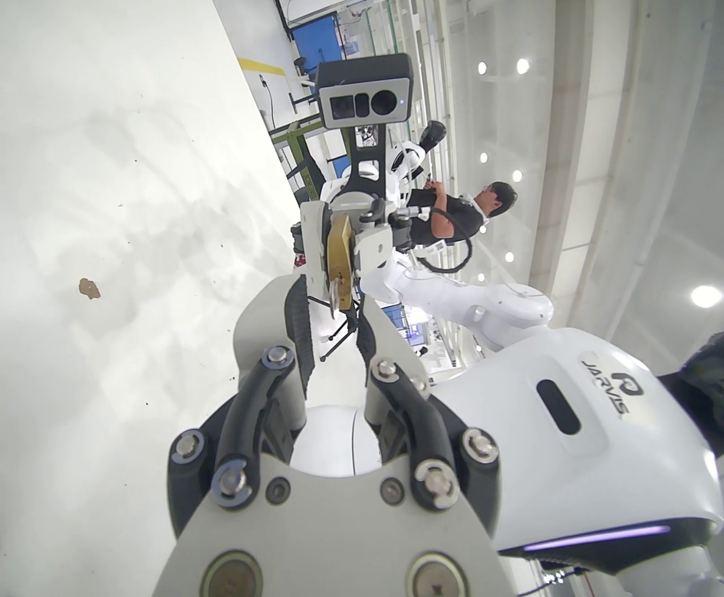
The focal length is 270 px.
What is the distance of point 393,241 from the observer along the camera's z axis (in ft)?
0.608

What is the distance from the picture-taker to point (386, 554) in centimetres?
4.8

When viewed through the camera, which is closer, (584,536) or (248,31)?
(584,536)

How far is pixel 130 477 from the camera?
159 mm

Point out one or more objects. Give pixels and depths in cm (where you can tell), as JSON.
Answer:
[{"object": "silver key", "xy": [334, 301]}, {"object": "padlock", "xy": [340, 248], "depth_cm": 13.8}]

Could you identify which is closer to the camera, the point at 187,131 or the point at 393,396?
the point at 393,396

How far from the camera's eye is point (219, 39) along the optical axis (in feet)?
1.425

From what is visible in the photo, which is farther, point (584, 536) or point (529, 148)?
point (529, 148)

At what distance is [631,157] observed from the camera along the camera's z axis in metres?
2.729

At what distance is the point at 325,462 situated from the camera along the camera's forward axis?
372 millimetres

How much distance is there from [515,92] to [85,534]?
5477 millimetres

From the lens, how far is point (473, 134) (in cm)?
477.0

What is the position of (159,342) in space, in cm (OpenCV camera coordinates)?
(-14.4, 3.2, 20.8)

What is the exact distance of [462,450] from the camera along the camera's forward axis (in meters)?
0.068

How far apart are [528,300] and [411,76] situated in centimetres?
47.3

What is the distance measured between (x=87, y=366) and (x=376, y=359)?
174 millimetres

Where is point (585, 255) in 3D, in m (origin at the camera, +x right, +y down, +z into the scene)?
(3.669, -0.698, 3.905)

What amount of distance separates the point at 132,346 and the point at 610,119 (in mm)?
4558
